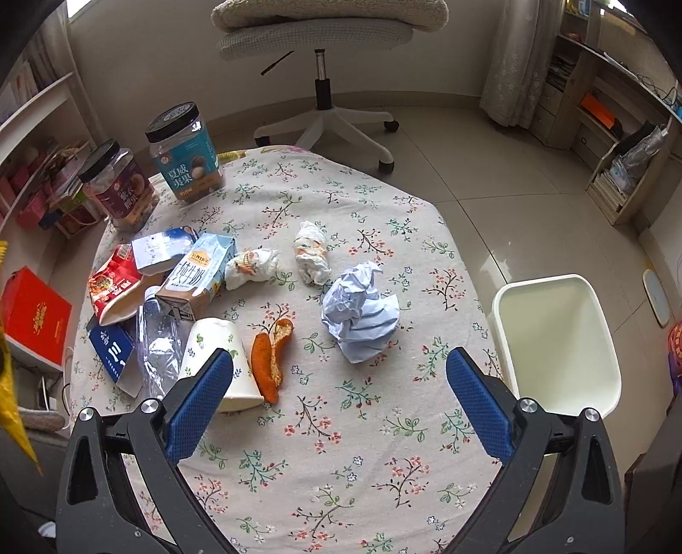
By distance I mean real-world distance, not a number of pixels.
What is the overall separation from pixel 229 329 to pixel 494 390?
8.97 inches

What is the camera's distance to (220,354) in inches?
3.99

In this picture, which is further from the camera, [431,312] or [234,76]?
[234,76]

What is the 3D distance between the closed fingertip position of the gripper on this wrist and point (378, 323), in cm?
11.5

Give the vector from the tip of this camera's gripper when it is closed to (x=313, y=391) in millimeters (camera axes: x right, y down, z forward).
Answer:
(-28, 74, 110)

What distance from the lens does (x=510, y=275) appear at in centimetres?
60.2

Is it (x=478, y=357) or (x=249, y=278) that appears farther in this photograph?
(x=249, y=278)

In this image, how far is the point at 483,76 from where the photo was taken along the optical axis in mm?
975

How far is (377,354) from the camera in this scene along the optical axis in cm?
25.8

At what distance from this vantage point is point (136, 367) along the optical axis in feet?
0.74

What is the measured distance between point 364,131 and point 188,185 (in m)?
0.83

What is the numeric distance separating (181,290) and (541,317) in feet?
1.63

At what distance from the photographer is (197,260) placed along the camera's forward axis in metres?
0.28

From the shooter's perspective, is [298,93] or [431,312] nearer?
[431,312]

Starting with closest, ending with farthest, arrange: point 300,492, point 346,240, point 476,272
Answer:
point 300,492 → point 346,240 → point 476,272

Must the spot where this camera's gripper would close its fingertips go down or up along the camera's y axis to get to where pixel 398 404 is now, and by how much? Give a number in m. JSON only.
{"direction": "down", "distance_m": 0.085}

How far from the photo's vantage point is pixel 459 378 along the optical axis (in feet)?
0.32

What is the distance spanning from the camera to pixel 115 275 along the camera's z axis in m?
0.28

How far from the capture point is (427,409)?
0.22m

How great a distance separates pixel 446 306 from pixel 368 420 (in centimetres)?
15.1

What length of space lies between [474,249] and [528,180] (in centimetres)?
54.4

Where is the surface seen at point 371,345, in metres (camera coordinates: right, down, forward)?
(0.028, 0.062, 0.237)

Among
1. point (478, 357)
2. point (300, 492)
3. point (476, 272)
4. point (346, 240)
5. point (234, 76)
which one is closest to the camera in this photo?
point (300, 492)

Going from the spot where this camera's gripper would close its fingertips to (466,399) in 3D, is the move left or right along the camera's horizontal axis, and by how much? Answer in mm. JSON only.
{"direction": "right", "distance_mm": 49}

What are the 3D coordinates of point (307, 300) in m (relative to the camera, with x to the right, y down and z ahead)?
(-0.038, 0.024, 0.293)

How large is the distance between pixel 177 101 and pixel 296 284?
1226 millimetres

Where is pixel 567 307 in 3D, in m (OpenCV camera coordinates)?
(0.375, 0.047, 0.315)
